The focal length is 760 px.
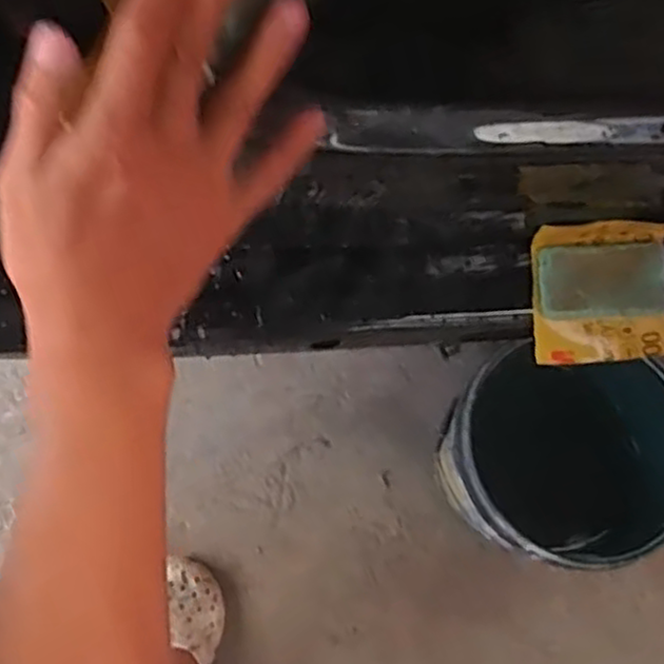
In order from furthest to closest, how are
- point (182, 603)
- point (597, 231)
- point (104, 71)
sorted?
point (182, 603), point (597, 231), point (104, 71)

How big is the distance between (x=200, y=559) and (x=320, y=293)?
27.22 inches

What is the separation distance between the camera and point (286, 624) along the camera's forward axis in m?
1.193

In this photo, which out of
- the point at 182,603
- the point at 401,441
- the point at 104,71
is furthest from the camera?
the point at 401,441

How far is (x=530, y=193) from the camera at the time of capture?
52.4 centimetres

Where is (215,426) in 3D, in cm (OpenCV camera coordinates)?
(-19.3, 15.7, 126.8)

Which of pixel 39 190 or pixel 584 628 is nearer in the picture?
pixel 39 190

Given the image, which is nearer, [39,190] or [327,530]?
[39,190]

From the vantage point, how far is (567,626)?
46.05 inches

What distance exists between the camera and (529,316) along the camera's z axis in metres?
0.644

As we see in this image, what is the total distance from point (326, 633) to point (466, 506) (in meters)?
0.301

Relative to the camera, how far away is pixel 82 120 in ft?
0.938

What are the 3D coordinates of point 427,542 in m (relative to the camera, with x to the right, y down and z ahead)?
(0.148, 0.327, 1.199)

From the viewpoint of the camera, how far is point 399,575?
1194mm

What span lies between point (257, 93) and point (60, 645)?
0.743ft

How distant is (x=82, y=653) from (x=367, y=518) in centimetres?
95.9

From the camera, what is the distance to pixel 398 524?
1.218 meters

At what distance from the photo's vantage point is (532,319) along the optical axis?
25.30 inches

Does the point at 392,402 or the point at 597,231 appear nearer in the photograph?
the point at 597,231

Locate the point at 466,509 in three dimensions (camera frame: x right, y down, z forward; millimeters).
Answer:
(195, 257, 1118)

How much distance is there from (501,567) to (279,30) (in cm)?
102.7

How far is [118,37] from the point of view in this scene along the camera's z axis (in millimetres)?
285

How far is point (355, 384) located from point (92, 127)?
3.631 ft
